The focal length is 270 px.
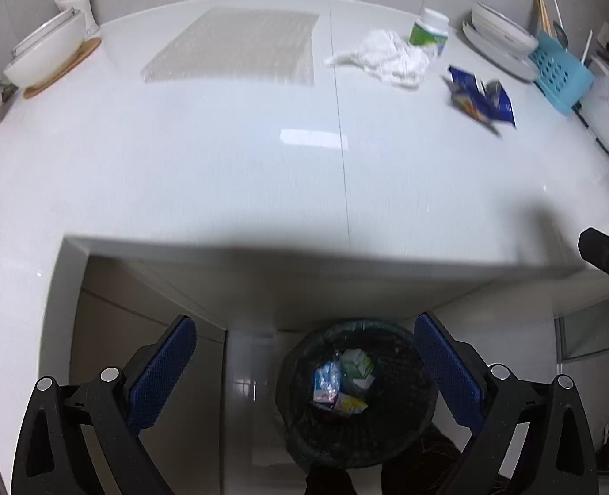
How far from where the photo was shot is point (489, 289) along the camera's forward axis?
28.9 centimetres

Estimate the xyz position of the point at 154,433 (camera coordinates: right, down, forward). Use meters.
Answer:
(-0.224, 0.279, 0.289)

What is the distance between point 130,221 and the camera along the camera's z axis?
5.79 inches

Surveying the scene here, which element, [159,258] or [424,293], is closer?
[159,258]

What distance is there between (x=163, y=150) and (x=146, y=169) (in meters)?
0.02

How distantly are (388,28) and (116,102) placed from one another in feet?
1.32

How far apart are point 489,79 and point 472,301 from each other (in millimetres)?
343

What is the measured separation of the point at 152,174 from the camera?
163 mm

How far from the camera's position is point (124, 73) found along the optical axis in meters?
0.23

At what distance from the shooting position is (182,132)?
18.1cm

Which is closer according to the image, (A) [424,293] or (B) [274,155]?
(B) [274,155]

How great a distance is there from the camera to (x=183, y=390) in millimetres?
435

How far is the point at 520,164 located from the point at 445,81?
5.35 inches

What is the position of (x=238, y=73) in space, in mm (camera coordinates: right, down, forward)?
(-64, -168, 219)

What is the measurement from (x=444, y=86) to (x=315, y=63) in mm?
151

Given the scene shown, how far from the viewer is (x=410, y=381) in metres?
0.47

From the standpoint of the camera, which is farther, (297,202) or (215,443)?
(215,443)

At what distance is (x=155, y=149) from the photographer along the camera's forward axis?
6.80 inches

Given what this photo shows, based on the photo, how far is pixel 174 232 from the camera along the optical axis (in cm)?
14.6

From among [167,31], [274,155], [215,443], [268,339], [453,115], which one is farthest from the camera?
[268,339]

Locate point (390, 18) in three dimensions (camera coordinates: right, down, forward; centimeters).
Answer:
(15.9, -42.5, 35.3)

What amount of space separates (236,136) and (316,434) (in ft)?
1.58

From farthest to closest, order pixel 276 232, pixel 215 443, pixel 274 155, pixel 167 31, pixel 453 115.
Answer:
1. pixel 215 443
2. pixel 167 31
3. pixel 453 115
4. pixel 274 155
5. pixel 276 232
